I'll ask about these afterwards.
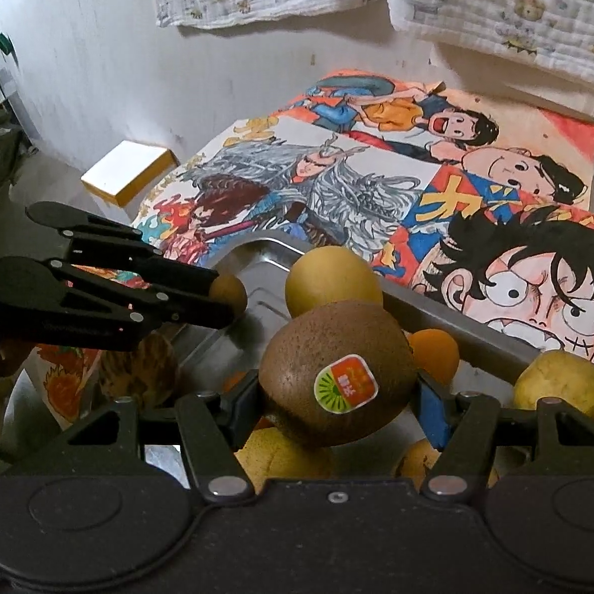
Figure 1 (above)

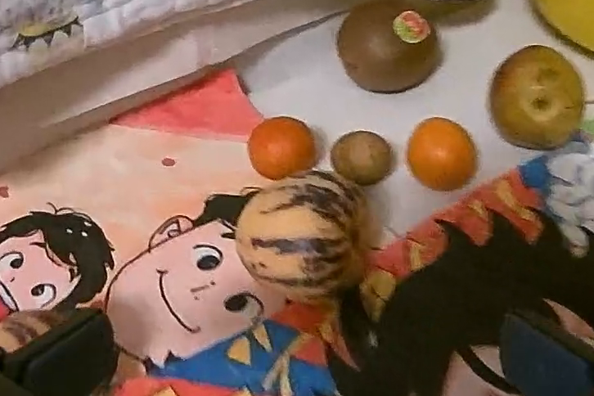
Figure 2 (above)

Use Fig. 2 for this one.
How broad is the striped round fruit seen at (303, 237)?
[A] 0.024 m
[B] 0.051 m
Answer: [B]
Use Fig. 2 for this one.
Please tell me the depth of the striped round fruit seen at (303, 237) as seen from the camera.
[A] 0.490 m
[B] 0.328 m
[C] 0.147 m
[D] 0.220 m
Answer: [D]
